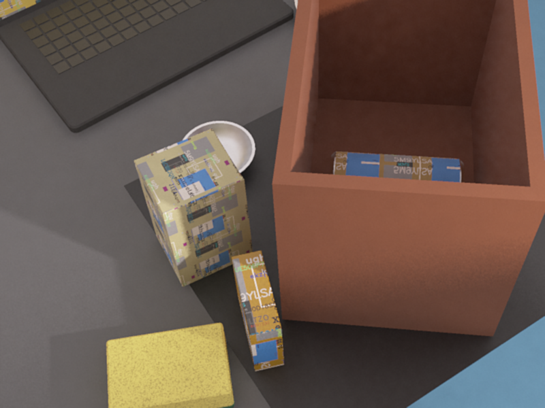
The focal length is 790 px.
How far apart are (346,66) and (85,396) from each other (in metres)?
0.443

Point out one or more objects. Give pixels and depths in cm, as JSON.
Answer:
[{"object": "sponge", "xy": [170, 370], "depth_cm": 70.5}, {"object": "box", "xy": [196, 205], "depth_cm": 70.3}]

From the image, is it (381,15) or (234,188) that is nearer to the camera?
(234,188)

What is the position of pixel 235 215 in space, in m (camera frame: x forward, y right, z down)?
(0.743, -0.035, 0.011)

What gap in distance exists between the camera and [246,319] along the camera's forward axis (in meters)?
0.685

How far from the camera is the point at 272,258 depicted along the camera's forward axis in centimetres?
80.9

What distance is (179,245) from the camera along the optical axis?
0.737 metres

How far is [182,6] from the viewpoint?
1019 mm

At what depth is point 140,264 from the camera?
2.669 ft

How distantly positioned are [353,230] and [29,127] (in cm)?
47.2

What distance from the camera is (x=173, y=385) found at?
0.696m

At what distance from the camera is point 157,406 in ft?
2.268

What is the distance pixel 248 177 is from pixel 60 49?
309 mm

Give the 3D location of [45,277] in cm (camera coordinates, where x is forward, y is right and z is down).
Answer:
(81.0, -23.1, 7.5)

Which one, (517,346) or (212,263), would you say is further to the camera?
(517,346)

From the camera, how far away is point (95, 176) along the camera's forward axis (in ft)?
2.895

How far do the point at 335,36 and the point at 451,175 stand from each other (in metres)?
0.196

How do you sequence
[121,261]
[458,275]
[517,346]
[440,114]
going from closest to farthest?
[458,275], [121,261], [440,114], [517,346]
